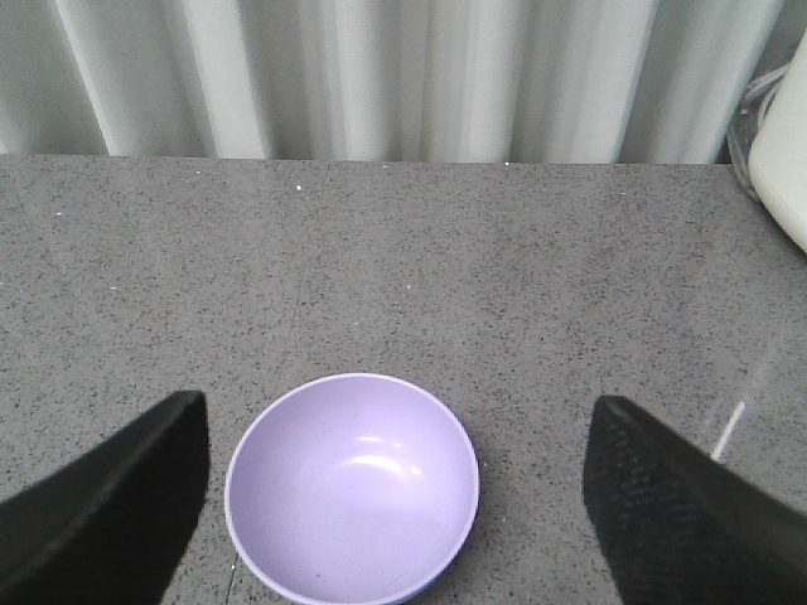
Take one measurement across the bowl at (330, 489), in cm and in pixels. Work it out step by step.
True size ~ 13.2 cm
Edges: (226, 489), (478, 489)
Size in the image = 478 - 226 = 252 px
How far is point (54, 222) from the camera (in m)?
0.599
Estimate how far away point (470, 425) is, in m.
0.427
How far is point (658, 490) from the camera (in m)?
0.088
